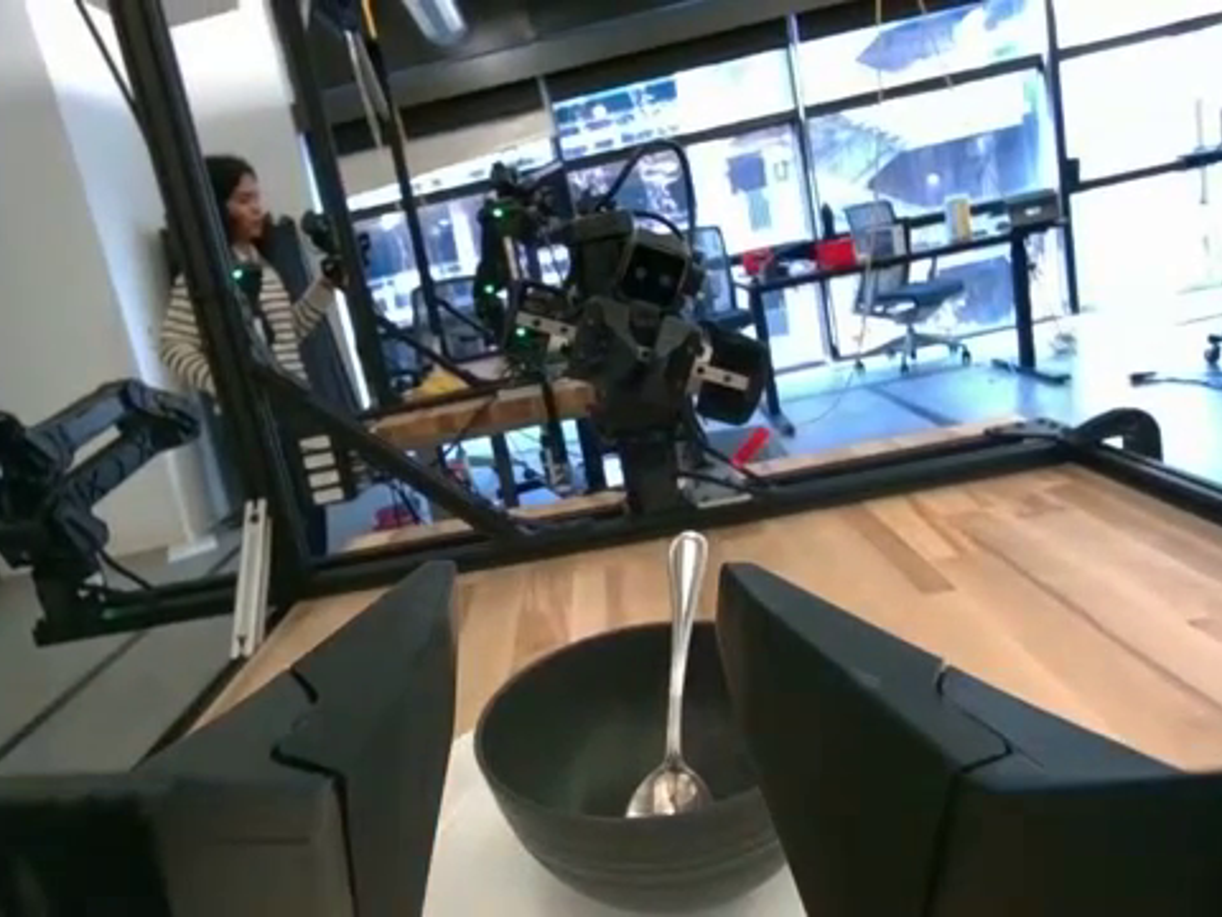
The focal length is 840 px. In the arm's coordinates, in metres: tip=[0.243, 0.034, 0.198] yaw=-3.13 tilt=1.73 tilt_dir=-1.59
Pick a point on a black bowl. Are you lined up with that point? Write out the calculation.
Black bowl: pixel (571, 727)
Going straight down, the gripper lands: below the picture
Offset right in the picture ≈ -0.027 m
Offset up in the picture ≈ 0.257 m
Picture right, in the arm's axes = (cos(yaw), sin(yaw)) = (cos(-3.13), sin(-3.13)) = (-1.000, -0.012)
Picture up, in the arm's axes = (-sin(yaw), cos(yaw)) = (0.012, -1.000)
Move = offset right × picture right + offset up × picture up = -0.027 × (-1.000, -0.012) + 0.257 × (0.012, -1.000) = (0.030, -0.257) m
New position = tip + move = (0.243, 0.034) + (0.030, -0.257) = (0.273, -0.223) m
Length of the move = √(0.030² + (-0.257)²) = 0.259 m
Lined up (within 0.02 m)? 0.259 ≥ 0.02, so no
